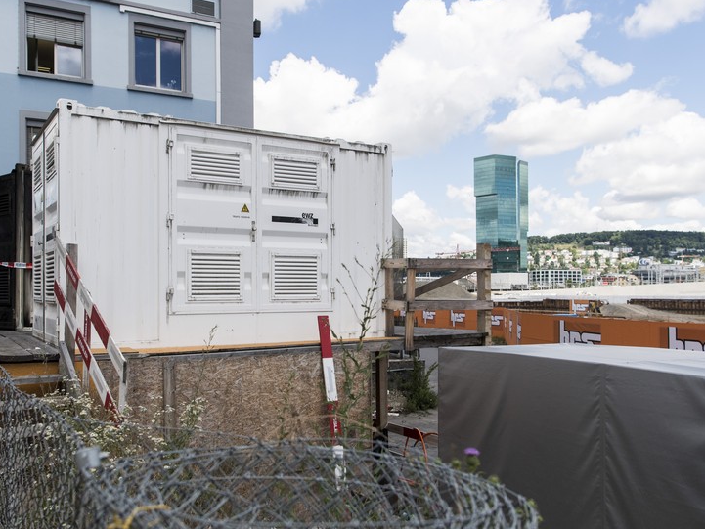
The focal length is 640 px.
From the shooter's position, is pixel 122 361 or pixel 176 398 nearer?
pixel 122 361

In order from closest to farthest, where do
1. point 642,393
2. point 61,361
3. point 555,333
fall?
point 642,393, point 61,361, point 555,333

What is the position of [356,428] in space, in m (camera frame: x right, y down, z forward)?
(0.04, 1.77, 6.92)

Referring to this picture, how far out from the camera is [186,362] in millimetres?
6837

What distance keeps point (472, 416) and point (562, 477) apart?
135 centimetres

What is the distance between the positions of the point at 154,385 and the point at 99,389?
1115 mm

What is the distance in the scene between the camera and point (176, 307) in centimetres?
735

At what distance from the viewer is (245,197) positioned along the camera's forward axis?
7.74 m

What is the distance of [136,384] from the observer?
6548mm

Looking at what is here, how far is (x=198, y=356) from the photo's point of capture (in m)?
6.90

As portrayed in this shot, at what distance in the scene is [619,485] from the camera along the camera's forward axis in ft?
16.2

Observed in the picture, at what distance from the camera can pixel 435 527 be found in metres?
1.70

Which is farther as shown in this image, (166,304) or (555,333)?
(555,333)

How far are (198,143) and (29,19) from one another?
376 inches

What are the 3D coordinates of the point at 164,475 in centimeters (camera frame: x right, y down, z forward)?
(-68, 77, 235)

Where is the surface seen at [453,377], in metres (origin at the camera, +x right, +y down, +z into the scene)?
(1.11, 1.25, 7.05)

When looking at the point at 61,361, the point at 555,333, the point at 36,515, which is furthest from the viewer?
the point at 555,333

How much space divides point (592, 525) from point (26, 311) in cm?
789

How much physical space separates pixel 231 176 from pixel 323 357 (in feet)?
7.88

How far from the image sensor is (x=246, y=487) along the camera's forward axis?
6438 millimetres

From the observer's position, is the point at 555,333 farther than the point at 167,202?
Yes

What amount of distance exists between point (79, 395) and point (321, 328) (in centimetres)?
306

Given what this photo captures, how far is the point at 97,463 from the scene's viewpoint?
6.37 ft
